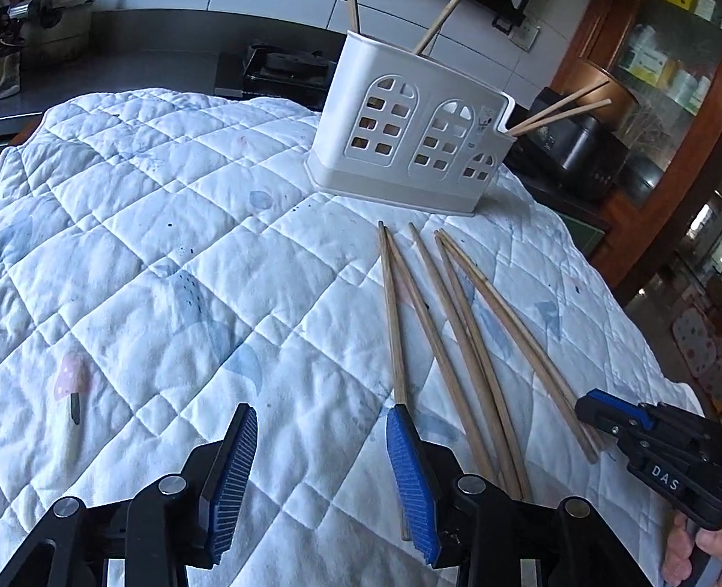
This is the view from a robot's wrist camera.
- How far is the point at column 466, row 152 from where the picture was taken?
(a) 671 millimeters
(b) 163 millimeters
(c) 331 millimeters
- c
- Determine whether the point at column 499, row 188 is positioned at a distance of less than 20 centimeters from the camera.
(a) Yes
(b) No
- b
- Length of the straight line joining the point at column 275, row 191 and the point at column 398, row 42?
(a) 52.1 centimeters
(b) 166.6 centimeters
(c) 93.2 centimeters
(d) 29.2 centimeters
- c
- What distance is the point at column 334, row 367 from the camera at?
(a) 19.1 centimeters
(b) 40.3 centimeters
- a
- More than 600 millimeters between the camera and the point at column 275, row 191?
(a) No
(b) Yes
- a
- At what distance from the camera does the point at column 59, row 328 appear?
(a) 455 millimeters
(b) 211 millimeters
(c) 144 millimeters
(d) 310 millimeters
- c
